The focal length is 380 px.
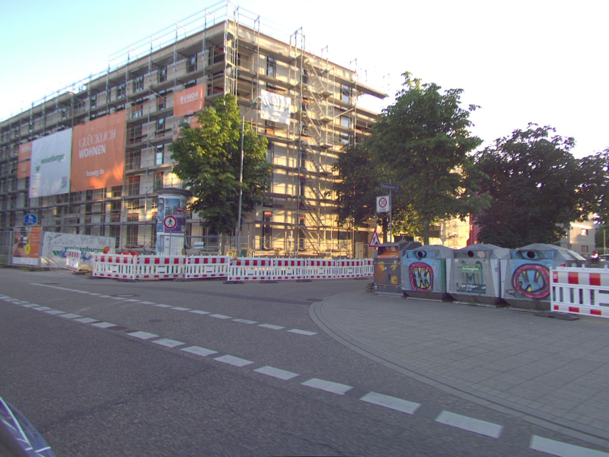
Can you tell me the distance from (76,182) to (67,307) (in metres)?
31.0

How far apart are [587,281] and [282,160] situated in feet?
75.1

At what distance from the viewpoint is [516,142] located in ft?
64.3

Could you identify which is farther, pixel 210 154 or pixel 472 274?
pixel 210 154

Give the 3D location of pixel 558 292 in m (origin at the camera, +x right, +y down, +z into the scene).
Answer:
(5.70, 1.40, 8.41)

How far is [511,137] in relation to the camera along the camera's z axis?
1885cm

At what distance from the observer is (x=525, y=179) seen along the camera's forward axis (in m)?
17.5

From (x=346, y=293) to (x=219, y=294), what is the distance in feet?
15.7

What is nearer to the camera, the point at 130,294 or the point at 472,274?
the point at 472,274

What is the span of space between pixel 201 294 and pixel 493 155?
15038 mm

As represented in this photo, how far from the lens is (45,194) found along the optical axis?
38.9 meters

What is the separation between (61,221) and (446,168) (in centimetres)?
3842

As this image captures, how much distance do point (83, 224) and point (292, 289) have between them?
97.8 feet

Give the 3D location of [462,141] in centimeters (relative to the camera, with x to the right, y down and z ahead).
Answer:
(506, -271, 1202)

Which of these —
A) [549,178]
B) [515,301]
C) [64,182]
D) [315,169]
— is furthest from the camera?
[64,182]

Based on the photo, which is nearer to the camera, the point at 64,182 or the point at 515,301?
the point at 515,301

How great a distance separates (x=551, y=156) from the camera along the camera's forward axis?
56.2 feet

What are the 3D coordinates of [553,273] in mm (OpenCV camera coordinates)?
(5578, 979, 8377)

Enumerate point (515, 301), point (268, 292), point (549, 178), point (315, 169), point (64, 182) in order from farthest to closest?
point (64, 182) > point (315, 169) > point (549, 178) > point (268, 292) > point (515, 301)

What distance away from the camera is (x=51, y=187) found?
38135 millimetres

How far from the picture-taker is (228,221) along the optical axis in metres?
20.4

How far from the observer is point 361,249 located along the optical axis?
114 feet

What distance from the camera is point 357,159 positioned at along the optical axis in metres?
28.3
